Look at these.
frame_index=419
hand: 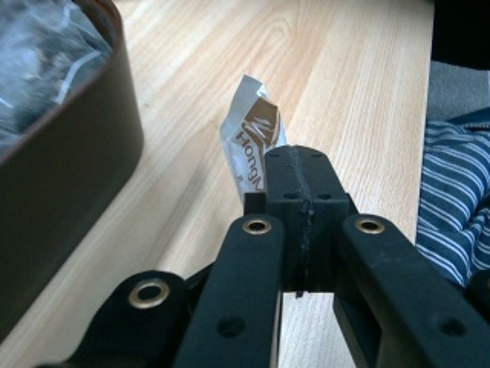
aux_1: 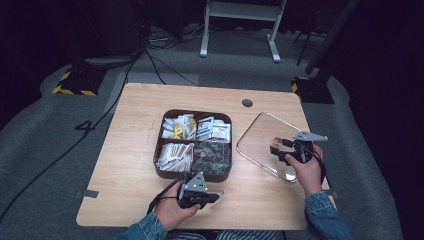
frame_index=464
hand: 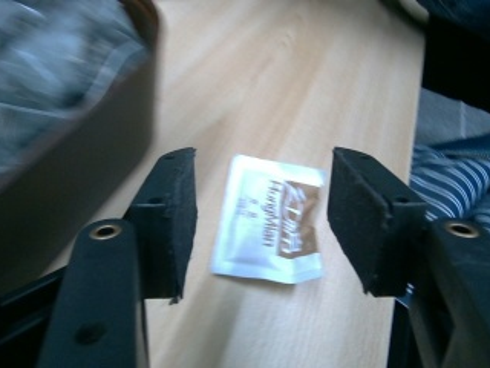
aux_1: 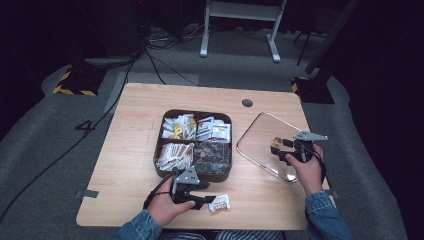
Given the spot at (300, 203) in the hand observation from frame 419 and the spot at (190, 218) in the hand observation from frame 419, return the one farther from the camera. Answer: That's the spot at (190, 218) in the hand observation from frame 419.
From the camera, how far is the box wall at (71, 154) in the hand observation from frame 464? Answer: It's about 4.2 inches away.
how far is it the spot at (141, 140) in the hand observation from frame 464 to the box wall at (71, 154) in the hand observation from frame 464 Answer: Best guess: 2.1 inches.
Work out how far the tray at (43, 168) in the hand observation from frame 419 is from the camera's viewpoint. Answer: I'd say 4.2 inches.
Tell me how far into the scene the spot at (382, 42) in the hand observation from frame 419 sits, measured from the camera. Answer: I'd estimate 10.1 inches.
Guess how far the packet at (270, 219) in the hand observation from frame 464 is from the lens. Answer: Maybe 6.8 inches.
